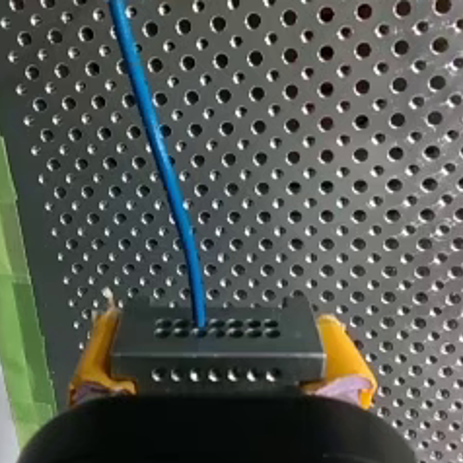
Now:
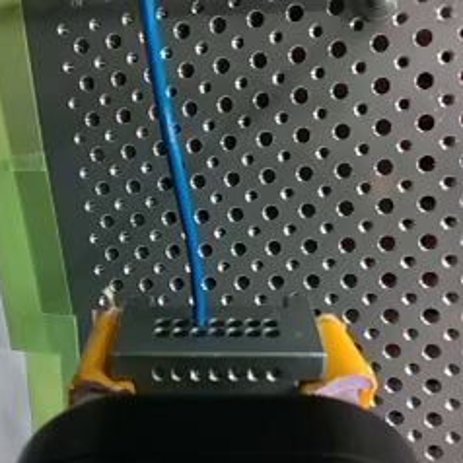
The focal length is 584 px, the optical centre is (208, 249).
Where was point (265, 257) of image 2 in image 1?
[180, 73]
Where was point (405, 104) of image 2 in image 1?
out of view
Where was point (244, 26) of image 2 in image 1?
out of view
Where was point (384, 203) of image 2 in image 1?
[288, 15]
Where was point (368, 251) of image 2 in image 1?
[273, 64]
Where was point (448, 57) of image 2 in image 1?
out of view
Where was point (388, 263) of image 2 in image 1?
[290, 75]
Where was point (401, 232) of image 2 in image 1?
[303, 44]
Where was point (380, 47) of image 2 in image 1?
out of view
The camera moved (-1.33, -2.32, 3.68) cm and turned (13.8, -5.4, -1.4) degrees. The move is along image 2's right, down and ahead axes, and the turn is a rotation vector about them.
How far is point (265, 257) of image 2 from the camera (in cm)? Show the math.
Same point in image 1: (180, 73)
Lens distortion: small
With the camera's turn undone = (180, 73) rotated by (-13.8, 5.4, 1.4) degrees = (238, 219)
Disparity in y = 219 − 257 = -38 px
Pixels from centre = 219 − 249 = -30 px
Depth = (focal length × move down − pixels from centre × move ahead) / disparity = (584 × (-2.32) − (-30) × 3.68) / (-38) = (-1354.88 − (-110.4)) / (-38) = -1244.48 / (-38) = 32.7 cm
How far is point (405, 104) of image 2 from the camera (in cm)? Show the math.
Same point in image 1: out of view, so can't triangulate
Estimated depth ≈ 29.4 cm
